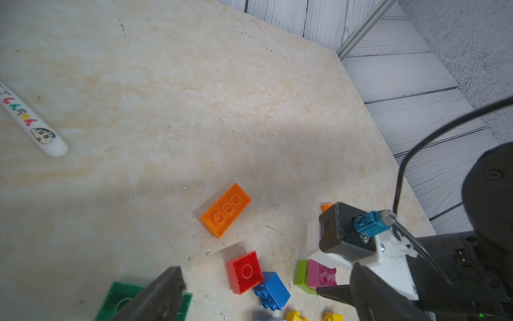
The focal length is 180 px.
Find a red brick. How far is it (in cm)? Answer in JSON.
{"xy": [245, 270], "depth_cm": 19.9}
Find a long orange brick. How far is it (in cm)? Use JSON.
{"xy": [226, 210], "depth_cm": 22.3}
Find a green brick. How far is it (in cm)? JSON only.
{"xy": [116, 296], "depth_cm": 14.3}
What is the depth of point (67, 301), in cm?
13.9
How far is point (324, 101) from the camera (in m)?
0.500
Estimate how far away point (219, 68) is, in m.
0.329
